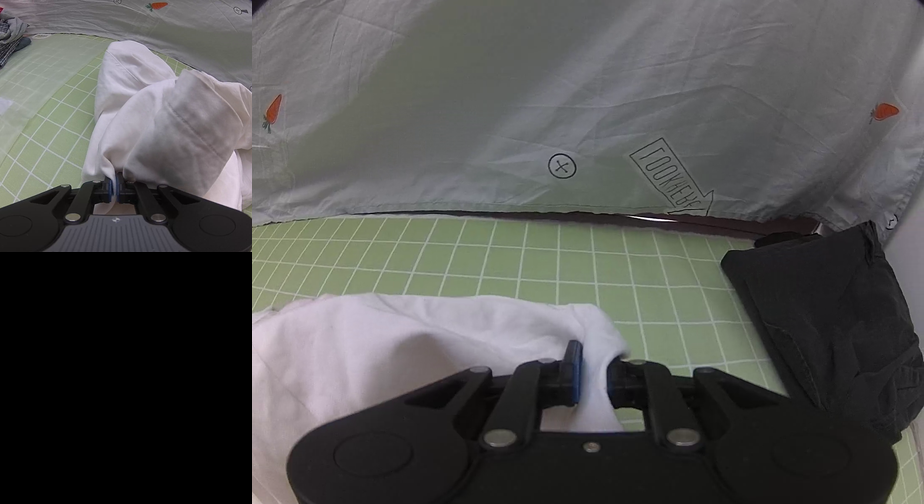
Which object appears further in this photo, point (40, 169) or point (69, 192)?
point (40, 169)

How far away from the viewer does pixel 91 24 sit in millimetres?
463

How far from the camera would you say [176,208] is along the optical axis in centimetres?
6.2

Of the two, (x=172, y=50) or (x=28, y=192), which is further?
(x=172, y=50)

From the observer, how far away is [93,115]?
252mm

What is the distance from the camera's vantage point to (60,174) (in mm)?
183

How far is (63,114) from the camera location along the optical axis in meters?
0.24

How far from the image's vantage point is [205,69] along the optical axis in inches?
17.65

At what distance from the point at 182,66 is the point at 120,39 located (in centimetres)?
24.5

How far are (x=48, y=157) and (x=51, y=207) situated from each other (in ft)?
0.52

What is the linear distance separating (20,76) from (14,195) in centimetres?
29.5

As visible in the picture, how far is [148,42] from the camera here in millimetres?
467

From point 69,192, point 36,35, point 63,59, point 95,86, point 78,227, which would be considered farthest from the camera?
point 36,35

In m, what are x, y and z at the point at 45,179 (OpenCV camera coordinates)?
(-0.114, 0.075, 0.174)

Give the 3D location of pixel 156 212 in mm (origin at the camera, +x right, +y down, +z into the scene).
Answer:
(15, 41, 59)

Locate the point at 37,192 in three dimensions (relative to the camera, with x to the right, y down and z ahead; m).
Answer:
(-0.124, 0.092, 0.159)

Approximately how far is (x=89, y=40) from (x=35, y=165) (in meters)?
0.45

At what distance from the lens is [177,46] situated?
1.442ft

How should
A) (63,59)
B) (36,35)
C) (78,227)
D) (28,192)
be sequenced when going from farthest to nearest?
(36,35) > (63,59) > (28,192) > (78,227)

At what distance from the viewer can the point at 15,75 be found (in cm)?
28.7

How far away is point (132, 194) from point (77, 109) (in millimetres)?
204

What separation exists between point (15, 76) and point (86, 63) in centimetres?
19.6
